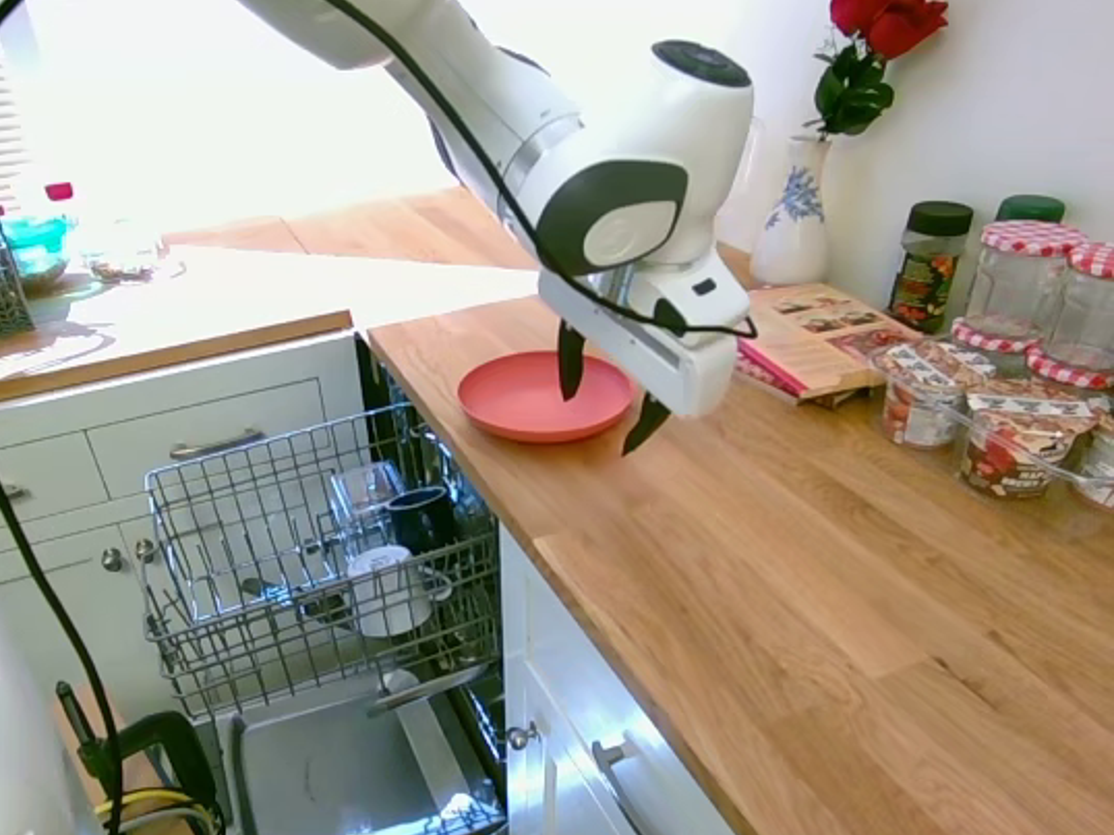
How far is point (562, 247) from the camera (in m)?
0.508
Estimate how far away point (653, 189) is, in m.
0.495
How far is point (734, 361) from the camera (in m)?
0.619
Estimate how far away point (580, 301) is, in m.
0.690
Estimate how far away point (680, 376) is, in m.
0.629
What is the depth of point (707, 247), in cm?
59.2
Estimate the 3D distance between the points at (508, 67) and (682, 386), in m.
0.266
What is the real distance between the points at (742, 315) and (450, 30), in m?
0.285
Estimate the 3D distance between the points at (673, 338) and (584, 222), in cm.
14.9
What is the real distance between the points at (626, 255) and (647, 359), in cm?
14.1
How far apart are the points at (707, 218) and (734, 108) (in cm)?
8.0
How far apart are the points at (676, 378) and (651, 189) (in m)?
0.179
